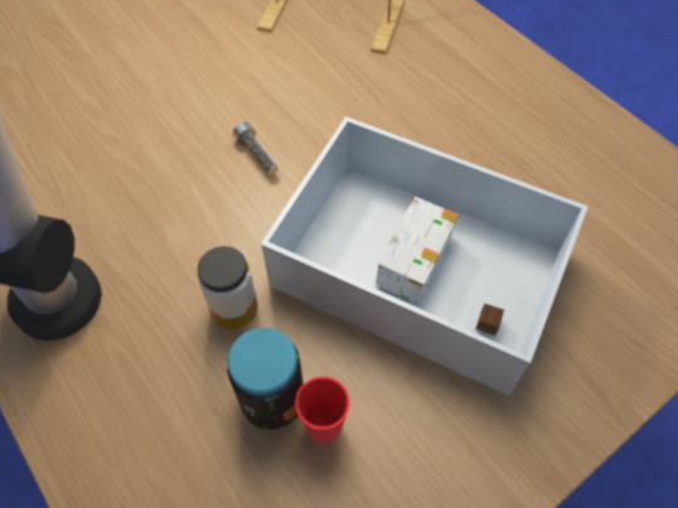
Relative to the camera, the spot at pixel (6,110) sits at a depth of 119 cm.
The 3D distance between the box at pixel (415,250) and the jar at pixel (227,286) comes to 28 cm.
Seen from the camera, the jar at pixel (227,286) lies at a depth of 86 cm.
